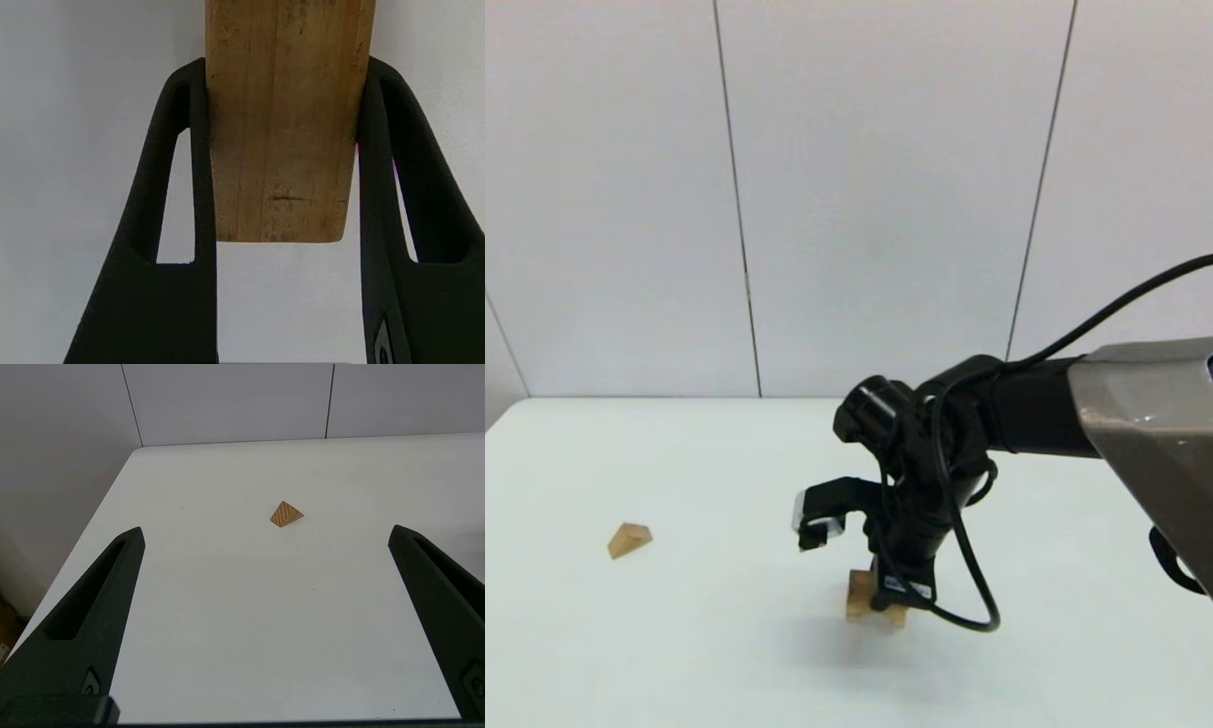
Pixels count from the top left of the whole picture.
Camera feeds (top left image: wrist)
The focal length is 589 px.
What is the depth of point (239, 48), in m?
0.119
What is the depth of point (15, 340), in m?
0.226
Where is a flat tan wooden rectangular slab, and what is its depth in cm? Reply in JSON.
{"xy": [285, 91], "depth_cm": 12.2}
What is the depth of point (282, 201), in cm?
13.4
